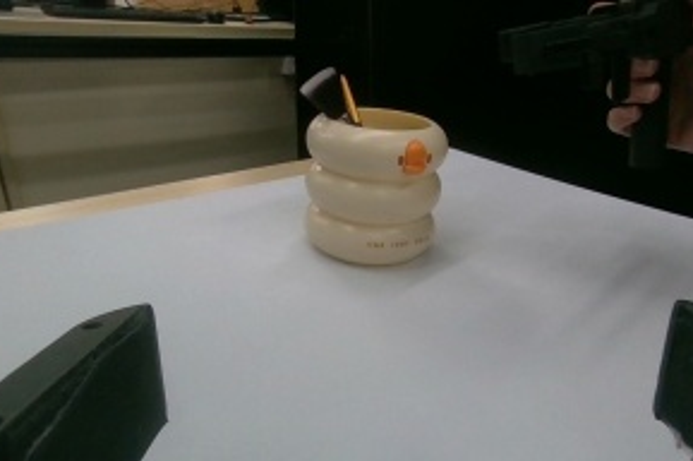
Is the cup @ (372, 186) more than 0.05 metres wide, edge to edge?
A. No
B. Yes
B
